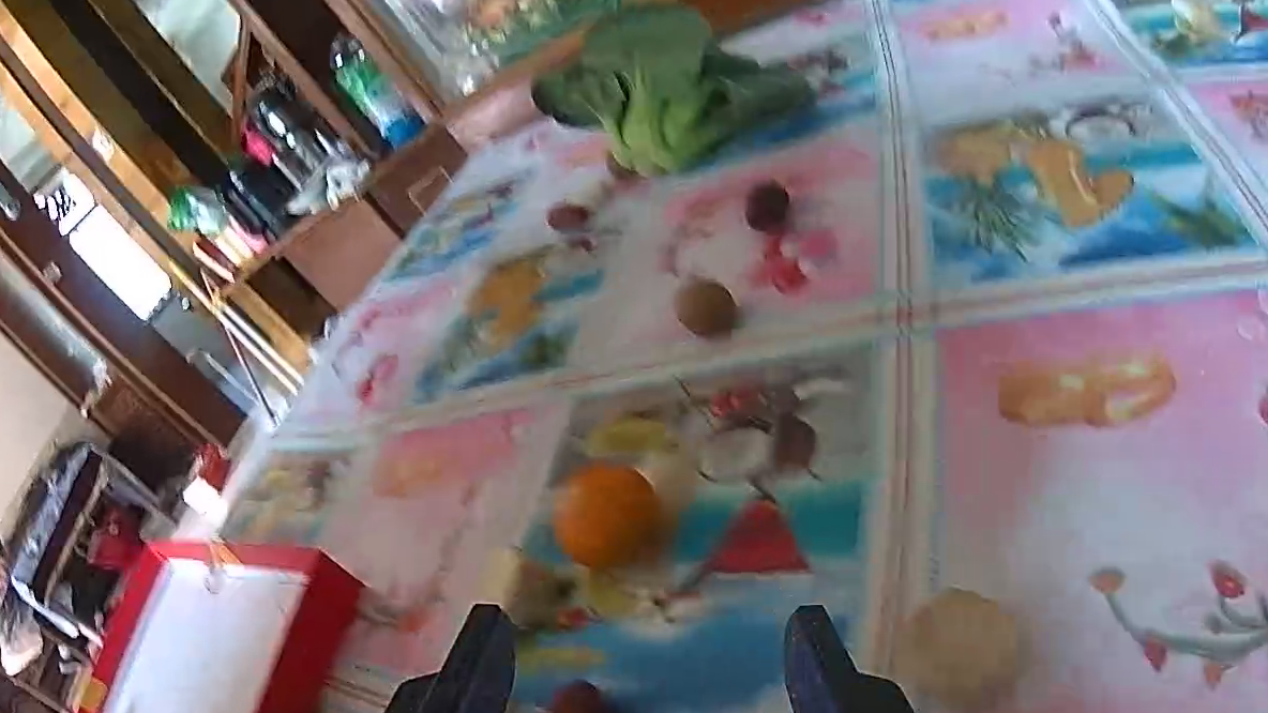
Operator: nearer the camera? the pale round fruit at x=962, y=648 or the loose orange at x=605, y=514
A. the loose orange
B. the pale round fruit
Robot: B. the pale round fruit
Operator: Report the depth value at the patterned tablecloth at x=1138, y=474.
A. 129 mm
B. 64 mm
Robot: A. 129 mm
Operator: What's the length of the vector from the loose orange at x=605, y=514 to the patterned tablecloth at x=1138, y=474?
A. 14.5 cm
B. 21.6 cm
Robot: A. 14.5 cm
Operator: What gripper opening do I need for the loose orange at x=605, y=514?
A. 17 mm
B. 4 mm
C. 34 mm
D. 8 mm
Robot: C. 34 mm
